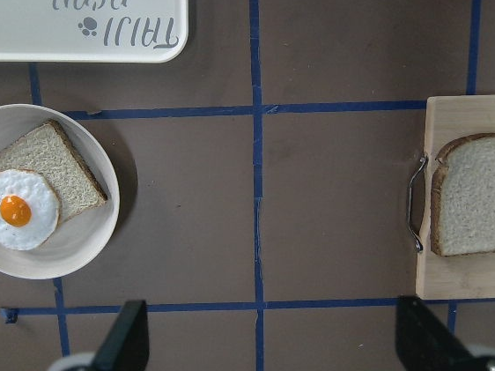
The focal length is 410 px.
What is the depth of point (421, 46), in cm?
44.2
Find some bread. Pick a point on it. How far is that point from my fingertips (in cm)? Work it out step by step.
Where the fingertips would meet: at (268, 307), depth ≈ 16.0 cm
Bread: at (475, 188), depth ≈ 44.7 cm
Forward = object depth − fingertip depth = 44.7 − 16.0 = 28.7 cm
Right of the fingertips ≈ 24.7 cm
Down from the fingertips ≈ -2.6 cm
Distance = √(forward² + right² + down²) = √(28.7² + 24.7² + (-2.6)²) = 38.0 cm
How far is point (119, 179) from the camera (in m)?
0.473
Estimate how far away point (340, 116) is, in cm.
45.6
